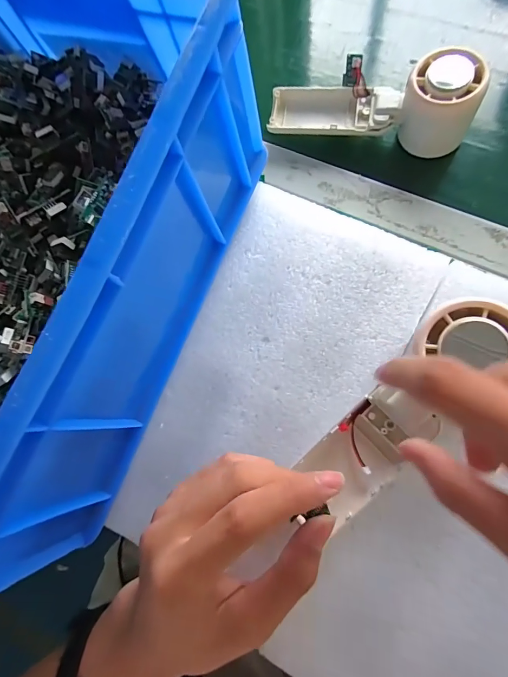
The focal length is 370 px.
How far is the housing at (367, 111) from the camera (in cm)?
30.9
